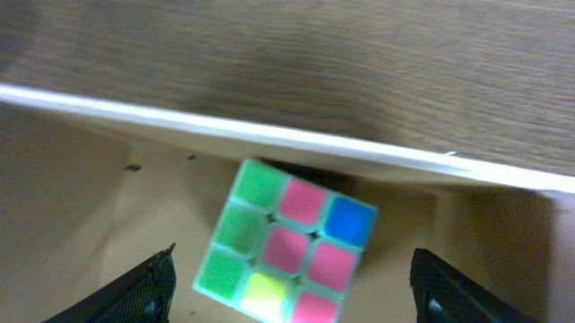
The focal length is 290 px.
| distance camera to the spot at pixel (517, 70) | 17.3 centimetres. |
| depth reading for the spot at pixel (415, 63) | 17.8 centimetres. |
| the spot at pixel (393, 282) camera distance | 16.3 centimetres. |
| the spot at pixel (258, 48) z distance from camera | 18.7 centimetres. |
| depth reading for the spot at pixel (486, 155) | 16.8 centimetres. |
